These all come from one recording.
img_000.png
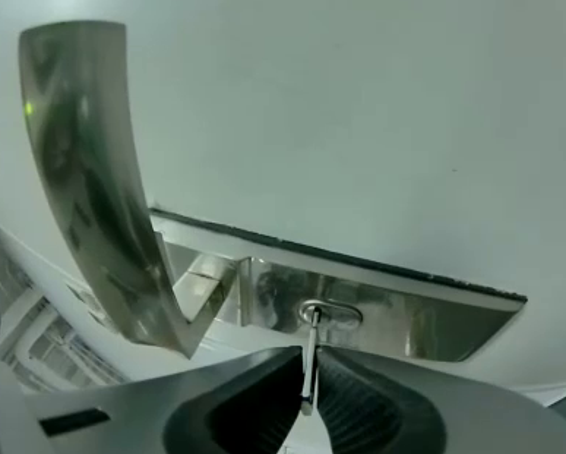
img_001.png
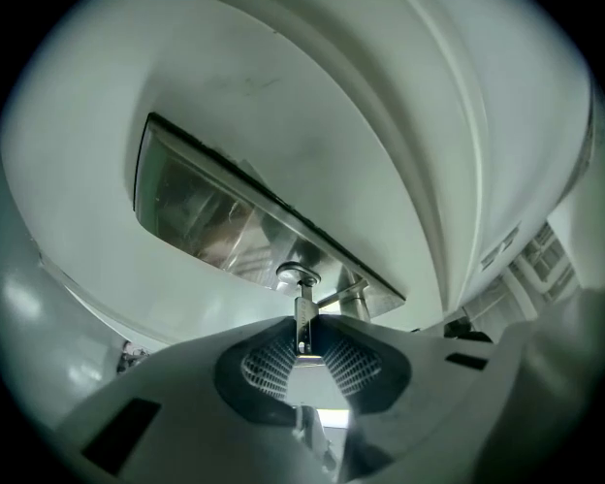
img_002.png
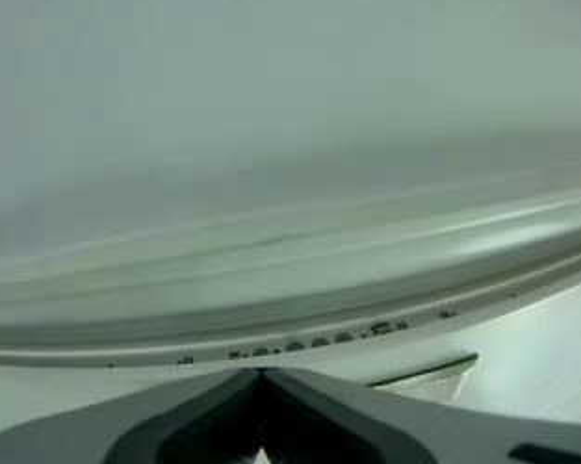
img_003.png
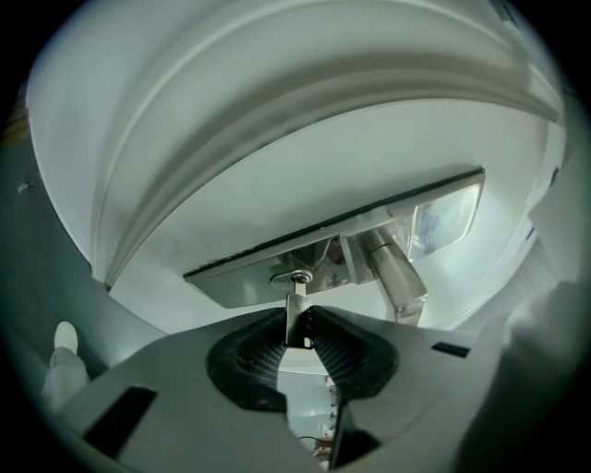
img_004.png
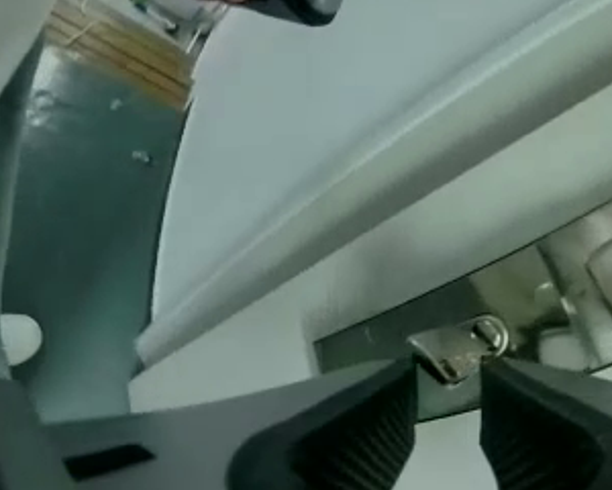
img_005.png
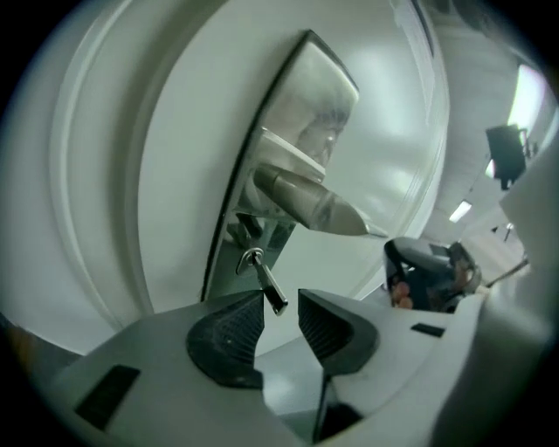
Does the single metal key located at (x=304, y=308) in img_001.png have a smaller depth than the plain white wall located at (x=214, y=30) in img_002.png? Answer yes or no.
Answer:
Yes.
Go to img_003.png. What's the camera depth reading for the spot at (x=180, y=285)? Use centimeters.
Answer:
18.2 cm.
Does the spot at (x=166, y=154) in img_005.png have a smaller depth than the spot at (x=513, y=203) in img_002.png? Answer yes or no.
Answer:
Yes.
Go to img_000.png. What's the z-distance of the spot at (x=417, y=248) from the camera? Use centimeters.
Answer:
13.2 cm.
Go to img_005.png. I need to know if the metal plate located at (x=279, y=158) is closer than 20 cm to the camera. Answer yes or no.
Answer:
Yes.
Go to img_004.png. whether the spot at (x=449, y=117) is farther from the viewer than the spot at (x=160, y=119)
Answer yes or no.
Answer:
No.
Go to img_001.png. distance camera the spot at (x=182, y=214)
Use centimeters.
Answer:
8.5 cm.
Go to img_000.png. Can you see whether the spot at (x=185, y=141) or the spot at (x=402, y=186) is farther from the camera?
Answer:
The spot at (x=185, y=141).
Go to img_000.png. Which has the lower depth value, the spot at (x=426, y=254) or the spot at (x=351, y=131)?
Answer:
The spot at (x=351, y=131).
